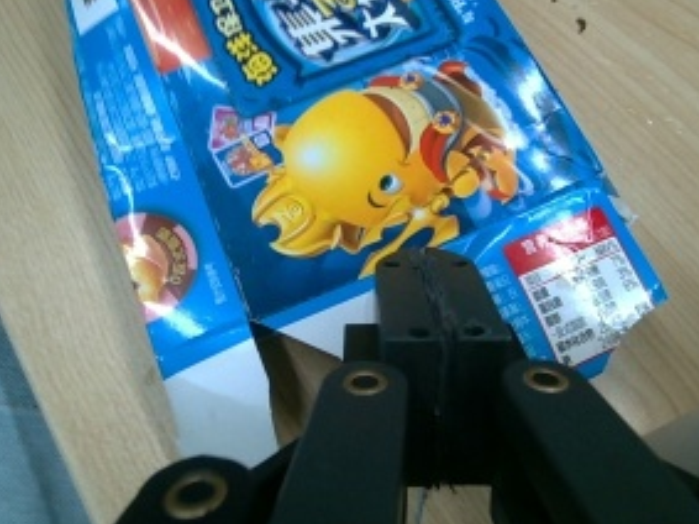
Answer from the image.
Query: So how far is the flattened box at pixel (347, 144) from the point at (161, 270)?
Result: 5.2 centimeters.
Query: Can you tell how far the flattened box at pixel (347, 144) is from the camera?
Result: 12.9 centimeters.
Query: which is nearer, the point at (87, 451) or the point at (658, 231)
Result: The point at (87, 451).
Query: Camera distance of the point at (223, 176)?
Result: 12.9 centimeters.
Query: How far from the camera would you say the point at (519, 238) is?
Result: 11.7 centimeters.
